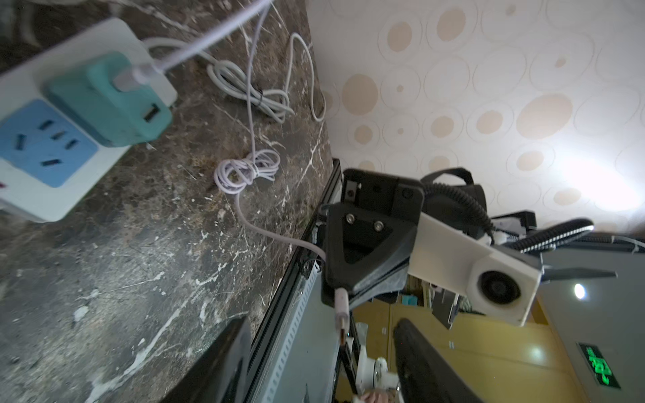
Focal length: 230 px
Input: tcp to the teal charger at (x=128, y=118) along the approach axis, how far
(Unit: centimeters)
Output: 6.9 cm.
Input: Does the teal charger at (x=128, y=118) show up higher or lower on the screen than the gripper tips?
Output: Higher.
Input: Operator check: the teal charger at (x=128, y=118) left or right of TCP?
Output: Left.
